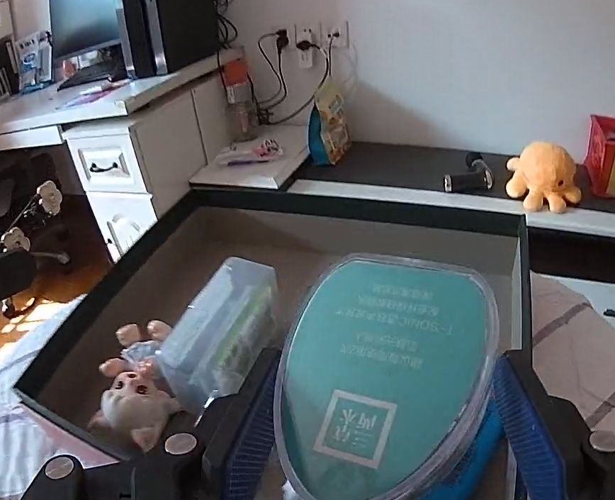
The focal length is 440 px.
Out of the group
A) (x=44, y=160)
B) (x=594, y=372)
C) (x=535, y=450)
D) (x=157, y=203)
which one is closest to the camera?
(x=535, y=450)

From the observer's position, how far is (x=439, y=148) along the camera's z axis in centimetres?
124.0

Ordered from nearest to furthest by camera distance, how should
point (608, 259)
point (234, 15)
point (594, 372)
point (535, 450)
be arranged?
point (535, 450) → point (594, 372) → point (608, 259) → point (234, 15)

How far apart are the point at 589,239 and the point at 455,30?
2.181 ft

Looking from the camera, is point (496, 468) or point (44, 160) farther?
point (44, 160)

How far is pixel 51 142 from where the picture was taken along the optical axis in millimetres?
1122

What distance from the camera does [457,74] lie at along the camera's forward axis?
1114 mm

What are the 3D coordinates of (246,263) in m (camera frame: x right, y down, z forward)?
(-0.037, 0.008, 0.266)

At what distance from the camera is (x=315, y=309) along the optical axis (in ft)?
0.368

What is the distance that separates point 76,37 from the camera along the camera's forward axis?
136.0cm

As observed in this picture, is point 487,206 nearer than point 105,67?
Yes

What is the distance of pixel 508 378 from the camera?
0.090m

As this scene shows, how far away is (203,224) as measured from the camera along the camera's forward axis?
384 millimetres

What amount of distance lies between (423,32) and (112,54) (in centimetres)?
113.1

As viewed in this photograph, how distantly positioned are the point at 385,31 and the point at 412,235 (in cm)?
102.1

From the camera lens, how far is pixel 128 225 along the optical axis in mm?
1193

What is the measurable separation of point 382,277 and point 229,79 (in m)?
1.291

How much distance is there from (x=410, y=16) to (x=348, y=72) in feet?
0.846

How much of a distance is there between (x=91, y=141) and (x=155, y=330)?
0.985 m

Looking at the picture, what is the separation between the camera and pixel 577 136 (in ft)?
3.470

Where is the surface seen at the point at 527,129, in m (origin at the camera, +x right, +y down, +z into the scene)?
(0.624, -0.355, 1.115)

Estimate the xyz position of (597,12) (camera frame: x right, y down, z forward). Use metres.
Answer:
(0.735, -0.645, 0.842)

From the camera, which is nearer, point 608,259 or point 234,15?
point 608,259
